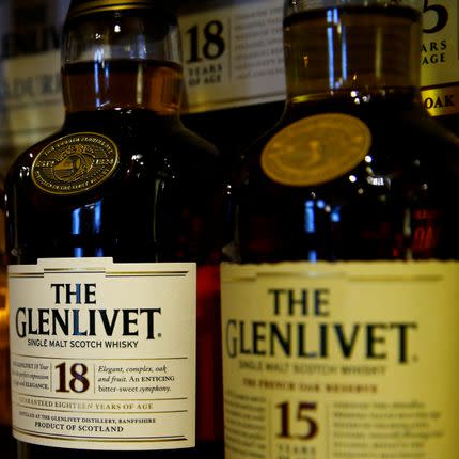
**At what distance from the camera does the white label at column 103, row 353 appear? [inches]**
roughly 21.3 inches

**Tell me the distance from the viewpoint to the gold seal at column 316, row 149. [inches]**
roughly 20.2 inches

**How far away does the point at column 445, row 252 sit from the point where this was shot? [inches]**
roughly 19.8 inches

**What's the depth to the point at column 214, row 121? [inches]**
roughly 24.9 inches

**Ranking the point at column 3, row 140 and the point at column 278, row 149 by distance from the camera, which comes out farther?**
the point at column 3, row 140

